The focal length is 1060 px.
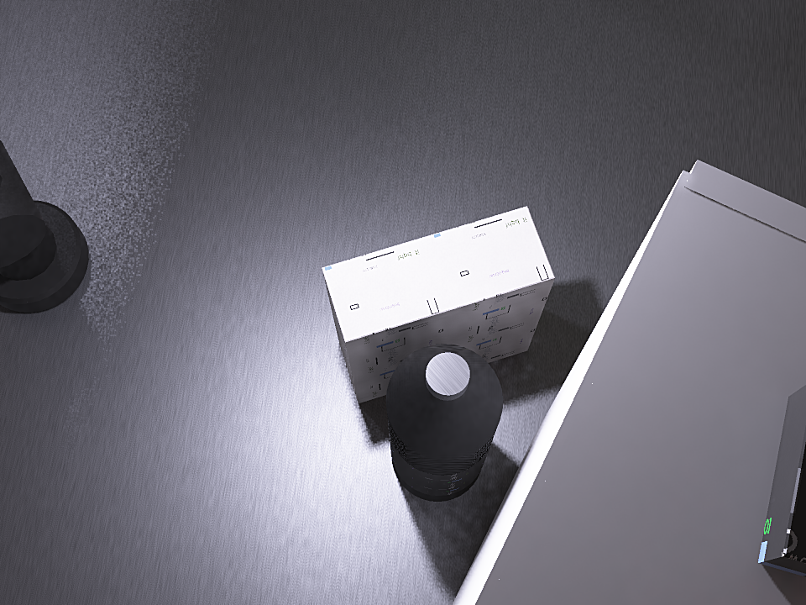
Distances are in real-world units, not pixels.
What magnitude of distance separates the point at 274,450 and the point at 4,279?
315 mm

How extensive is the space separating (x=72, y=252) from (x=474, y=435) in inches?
19.28

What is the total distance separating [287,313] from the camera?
106.4cm

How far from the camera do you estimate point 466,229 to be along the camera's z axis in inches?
33.85

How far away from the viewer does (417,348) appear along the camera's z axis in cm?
91.4

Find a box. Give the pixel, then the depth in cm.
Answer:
[440, 297], 84.2 cm

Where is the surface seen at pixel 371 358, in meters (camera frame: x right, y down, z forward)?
(-0.027, 0.047, 0.898)

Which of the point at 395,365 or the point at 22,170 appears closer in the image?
the point at 395,365

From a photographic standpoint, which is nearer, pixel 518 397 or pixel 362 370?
pixel 362 370

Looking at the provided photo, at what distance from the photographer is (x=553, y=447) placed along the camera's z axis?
418mm

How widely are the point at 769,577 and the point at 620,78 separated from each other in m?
0.825

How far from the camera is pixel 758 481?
0.413 m

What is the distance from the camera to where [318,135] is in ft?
3.695

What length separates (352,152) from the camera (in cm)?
112.0

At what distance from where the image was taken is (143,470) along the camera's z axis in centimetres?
101.6

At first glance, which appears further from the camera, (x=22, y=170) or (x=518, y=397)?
(x=22, y=170)

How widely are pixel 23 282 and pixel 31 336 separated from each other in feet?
0.186

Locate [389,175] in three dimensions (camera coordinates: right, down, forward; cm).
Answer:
(-1.4, -13.3, 111.1)
